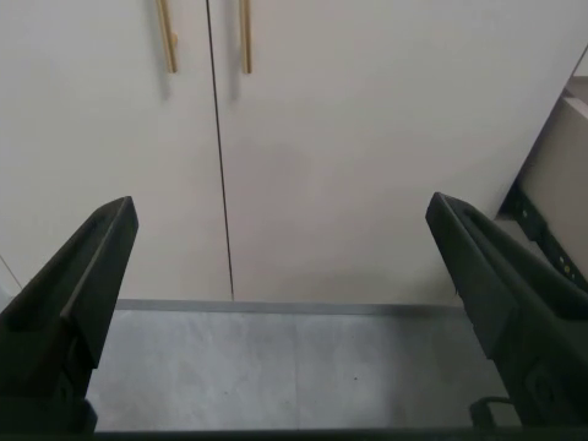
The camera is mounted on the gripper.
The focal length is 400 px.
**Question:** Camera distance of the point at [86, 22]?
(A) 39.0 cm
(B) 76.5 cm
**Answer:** (A) 39.0 cm

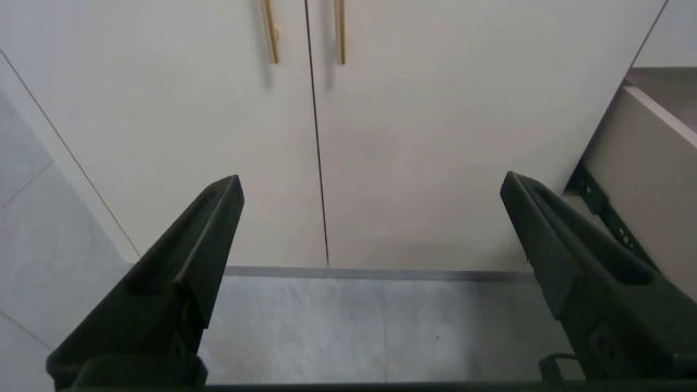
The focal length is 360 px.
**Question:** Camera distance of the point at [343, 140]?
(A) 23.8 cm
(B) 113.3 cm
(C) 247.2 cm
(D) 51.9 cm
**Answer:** (D) 51.9 cm

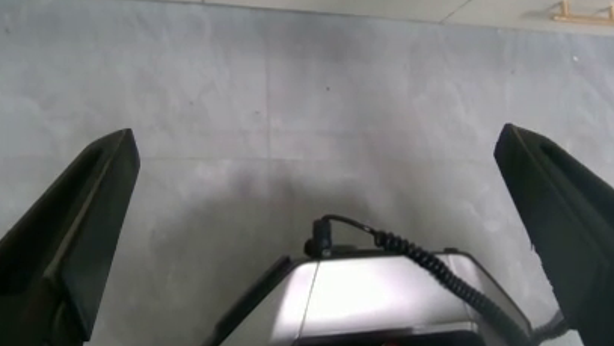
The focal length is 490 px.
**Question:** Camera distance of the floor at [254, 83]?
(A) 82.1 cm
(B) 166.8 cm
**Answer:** (A) 82.1 cm

